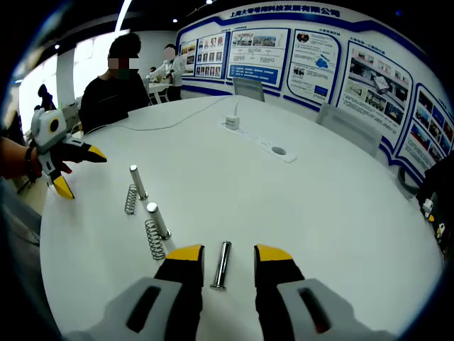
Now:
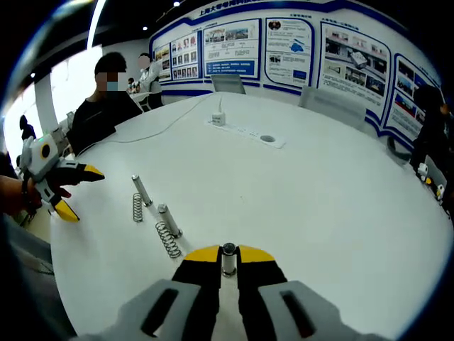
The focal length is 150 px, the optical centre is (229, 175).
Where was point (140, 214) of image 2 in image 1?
[133, 206]
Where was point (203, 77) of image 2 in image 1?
[225, 78]
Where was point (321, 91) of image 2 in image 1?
[340, 110]
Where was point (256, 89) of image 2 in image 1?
[275, 98]
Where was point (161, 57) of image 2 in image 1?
[187, 51]
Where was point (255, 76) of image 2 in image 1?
[277, 85]
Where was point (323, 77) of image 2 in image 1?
[344, 97]
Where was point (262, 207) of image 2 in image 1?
[259, 222]
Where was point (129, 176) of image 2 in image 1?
[129, 166]
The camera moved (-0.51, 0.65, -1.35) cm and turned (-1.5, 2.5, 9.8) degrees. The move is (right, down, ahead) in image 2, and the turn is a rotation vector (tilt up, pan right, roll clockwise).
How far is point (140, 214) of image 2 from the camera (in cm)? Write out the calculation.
In image 1: (133, 206)
Lens distortion: too large to triangulate
Depth by eye: about 19.5 cm
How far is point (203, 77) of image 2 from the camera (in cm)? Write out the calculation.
In image 1: (225, 78)
Lens distortion: too large to triangulate
Depth by eye: about 245.6 cm
